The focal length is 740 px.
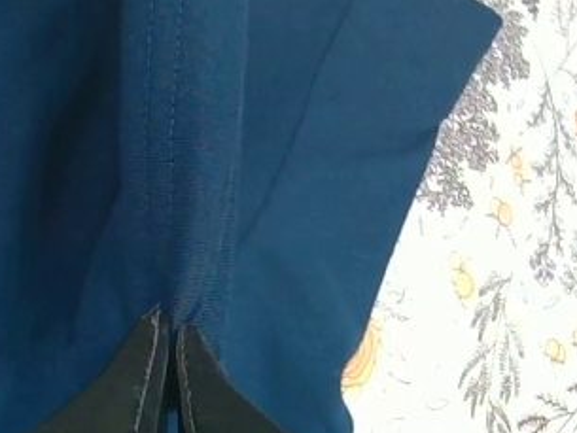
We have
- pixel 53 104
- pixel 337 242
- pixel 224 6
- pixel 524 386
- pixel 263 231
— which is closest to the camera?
pixel 224 6

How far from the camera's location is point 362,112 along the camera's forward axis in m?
0.318

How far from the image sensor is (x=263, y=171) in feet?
0.917

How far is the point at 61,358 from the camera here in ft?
0.722

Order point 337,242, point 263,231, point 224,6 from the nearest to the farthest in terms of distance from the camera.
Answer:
point 224,6 → point 263,231 → point 337,242

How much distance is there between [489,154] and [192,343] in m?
0.272

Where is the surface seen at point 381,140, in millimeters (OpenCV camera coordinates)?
(38, -31, 321)

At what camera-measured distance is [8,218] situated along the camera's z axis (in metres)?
0.221

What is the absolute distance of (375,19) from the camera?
1.088 feet

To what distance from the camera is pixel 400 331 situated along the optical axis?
0.309 metres

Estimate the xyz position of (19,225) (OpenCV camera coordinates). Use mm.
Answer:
(-84, 3, 223)

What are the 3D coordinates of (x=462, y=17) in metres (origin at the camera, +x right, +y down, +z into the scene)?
(0.079, -0.092, 0.363)

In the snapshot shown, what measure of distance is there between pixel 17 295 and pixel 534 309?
9.56 inches

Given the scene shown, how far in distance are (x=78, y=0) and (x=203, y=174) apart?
0.133 meters

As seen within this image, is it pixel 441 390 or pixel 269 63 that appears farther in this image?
pixel 441 390

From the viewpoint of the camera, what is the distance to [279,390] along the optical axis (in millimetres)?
254

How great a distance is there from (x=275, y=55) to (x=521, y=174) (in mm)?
149

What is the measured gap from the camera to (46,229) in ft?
0.747

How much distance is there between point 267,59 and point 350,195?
6.3cm

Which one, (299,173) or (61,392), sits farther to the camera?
(299,173)

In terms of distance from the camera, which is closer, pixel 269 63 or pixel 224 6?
pixel 224 6

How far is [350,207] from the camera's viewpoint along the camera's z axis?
0.302 meters

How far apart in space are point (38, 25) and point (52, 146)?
4.3 centimetres
